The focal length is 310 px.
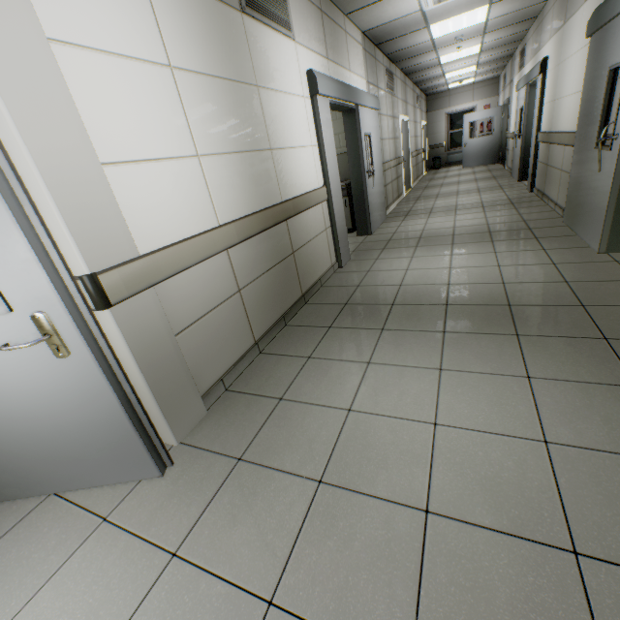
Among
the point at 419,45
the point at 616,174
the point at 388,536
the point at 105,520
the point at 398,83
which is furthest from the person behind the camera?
the point at 398,83

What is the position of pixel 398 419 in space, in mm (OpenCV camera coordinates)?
(516, 640, 1804)

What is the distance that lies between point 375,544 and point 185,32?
9.95ft

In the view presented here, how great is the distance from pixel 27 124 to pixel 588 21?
5.44m

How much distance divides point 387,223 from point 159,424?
5.94m

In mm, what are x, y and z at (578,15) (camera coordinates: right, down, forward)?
(3625, -3964, 4180)

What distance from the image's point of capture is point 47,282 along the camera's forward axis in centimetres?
123

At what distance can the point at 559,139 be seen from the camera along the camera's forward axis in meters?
4.76

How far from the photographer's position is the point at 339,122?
6.00m

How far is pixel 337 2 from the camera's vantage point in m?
4.17

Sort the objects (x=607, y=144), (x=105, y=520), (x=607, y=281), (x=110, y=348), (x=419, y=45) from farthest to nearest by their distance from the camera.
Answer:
(x=419, y=45) → (x=607, y=144) → (x=607, y=281) → (x=105, y=520) → (x=110, y=348)

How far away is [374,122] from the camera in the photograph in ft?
19.5

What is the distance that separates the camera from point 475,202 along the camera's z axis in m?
6.79

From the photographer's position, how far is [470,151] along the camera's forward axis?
13.1 metres

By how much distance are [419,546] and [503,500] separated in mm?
416

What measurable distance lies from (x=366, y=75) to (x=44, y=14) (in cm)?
581

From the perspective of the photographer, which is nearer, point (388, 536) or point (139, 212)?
point (388, 536)

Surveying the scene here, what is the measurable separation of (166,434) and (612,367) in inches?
108

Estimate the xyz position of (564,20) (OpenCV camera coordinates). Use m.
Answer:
(3.93, -4.46, 4.79)

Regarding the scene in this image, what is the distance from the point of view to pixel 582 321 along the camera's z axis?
231 cm

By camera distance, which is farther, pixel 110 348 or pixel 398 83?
pixel 398 83

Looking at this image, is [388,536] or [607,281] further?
[607,281]

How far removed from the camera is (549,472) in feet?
4.53
